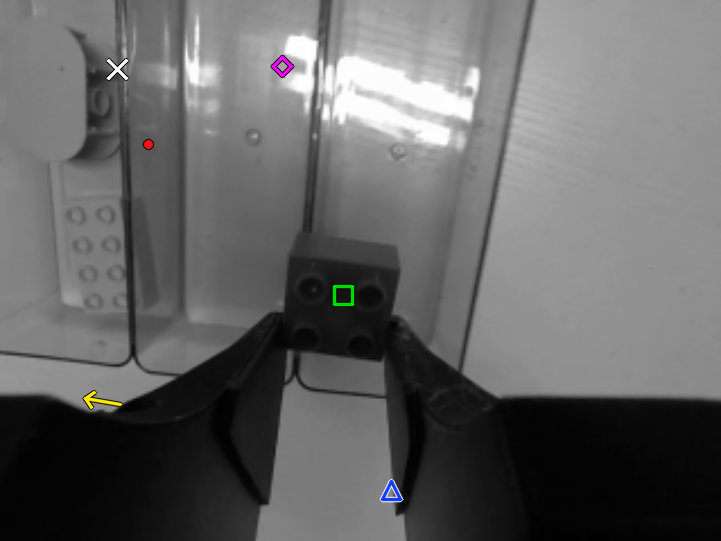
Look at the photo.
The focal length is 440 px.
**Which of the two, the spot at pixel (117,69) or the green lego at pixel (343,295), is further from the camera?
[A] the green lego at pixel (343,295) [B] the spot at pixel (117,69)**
[B]

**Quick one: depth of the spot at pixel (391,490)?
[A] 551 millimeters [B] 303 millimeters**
[B]

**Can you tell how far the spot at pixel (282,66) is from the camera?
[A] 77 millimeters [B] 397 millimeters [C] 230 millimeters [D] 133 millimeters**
[C]

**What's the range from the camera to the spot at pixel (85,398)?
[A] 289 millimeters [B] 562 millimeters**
[A]

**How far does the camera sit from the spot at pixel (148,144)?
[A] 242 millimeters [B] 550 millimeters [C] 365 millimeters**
[A]

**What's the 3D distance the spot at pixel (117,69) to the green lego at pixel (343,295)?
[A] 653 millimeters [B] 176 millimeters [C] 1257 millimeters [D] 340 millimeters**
[B]

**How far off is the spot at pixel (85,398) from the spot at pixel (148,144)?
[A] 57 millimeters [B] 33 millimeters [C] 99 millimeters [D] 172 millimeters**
[D]

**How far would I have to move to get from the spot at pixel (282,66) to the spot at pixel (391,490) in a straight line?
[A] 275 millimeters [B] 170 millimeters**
[A]

